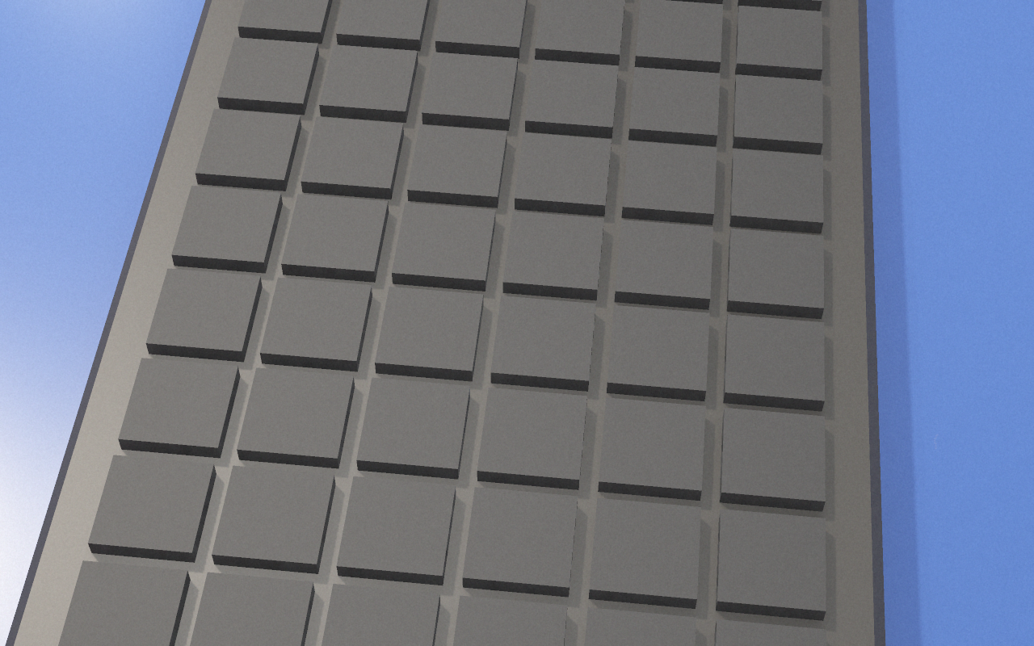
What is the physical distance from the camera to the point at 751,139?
1.035 ft

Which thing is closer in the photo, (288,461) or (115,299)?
(288,461)

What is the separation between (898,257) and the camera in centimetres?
32.0

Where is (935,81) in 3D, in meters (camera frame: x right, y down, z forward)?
(0.084, -0.048, 0.348)

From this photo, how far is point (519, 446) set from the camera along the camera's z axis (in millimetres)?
274

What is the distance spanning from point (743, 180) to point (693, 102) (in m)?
0.021

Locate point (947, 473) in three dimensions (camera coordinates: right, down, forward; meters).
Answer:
(0.072, 0.025, 0.292)

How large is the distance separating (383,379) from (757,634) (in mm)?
73

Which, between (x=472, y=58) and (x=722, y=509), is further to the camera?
(x=472, y=58)

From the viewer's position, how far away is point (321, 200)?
0.306m

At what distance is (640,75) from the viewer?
1.066 ft

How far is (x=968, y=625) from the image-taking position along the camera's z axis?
0.274 m

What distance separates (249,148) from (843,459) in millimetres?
119

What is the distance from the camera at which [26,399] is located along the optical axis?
30.0cm

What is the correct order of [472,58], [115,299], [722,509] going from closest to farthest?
[722,509]
[115,299]
[472,58]

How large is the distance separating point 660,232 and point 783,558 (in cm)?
6.6

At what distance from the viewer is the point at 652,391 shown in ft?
0.927

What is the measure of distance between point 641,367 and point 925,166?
85 mm

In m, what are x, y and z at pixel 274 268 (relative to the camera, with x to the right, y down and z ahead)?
(-0.042, -0.009, 0.300)

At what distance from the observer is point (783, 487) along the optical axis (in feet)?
0.885

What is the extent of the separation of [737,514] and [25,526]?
11.5 cm

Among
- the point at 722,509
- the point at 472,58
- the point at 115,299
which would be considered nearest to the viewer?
the point at 722,509
